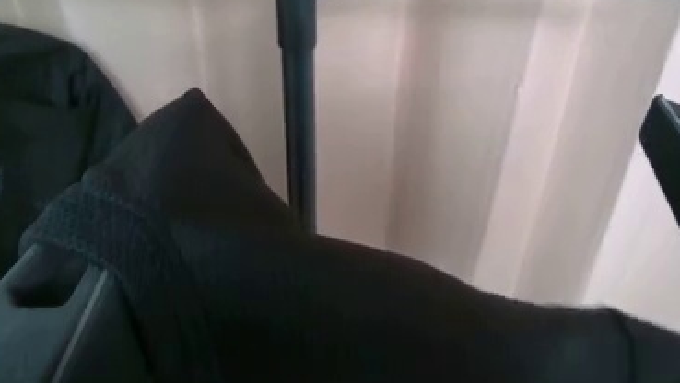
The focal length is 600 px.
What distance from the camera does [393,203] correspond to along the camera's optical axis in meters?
0.822

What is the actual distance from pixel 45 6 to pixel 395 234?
518 mm

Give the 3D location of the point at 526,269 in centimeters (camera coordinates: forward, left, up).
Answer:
(87.8, -27.8, -11.6)

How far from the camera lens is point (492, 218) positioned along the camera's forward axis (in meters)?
0.772

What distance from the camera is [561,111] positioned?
26.94 inches

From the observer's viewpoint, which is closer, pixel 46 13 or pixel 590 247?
pixel 46 13

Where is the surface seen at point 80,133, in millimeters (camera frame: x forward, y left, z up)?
(574, 240, 55)

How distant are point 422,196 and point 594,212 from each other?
0.222 m

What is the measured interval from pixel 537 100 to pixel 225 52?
35.3 centimetres

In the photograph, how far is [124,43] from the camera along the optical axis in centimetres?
63.2

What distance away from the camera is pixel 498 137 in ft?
2.253

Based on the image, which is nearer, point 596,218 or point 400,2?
point 400,2

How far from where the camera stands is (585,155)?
70.9cm

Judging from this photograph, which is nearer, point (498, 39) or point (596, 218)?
point (498, 39)

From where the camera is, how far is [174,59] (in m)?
0.670

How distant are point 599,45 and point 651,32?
53 millimetres

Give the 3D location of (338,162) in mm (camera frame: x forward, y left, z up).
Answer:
(728, 0, 35)

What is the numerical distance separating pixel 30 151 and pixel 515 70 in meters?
0.481

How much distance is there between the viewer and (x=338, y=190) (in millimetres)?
756

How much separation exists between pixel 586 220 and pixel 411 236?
0.237 metres

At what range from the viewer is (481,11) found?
598mm
